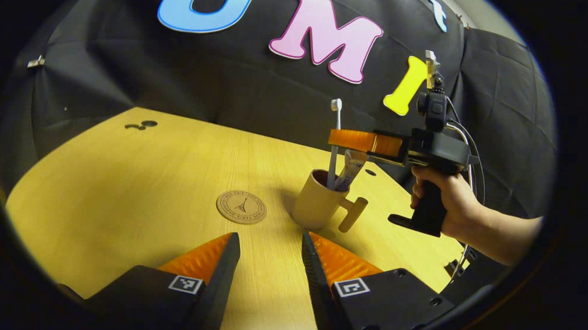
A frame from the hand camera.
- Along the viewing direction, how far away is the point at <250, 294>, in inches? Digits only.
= 6.6
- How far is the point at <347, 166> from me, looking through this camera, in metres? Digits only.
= 0.281
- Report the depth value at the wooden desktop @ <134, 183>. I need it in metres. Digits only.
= 0.231
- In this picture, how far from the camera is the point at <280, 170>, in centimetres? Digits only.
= 47.6
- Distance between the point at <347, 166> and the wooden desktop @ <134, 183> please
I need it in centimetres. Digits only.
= 35.1
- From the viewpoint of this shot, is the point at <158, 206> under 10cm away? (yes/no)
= No
